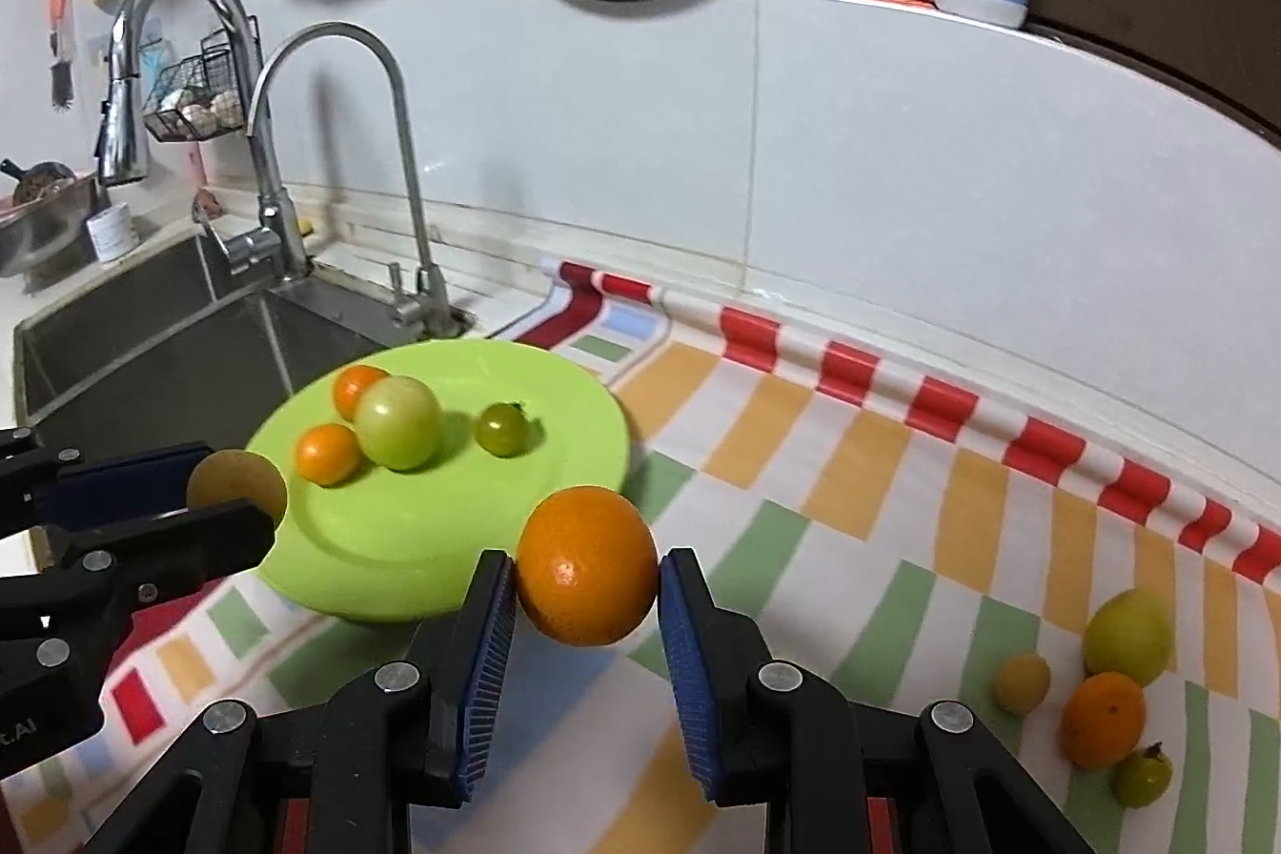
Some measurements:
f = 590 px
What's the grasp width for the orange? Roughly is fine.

Approximately 29 mm

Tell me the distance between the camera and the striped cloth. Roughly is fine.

Approximately 276 mm

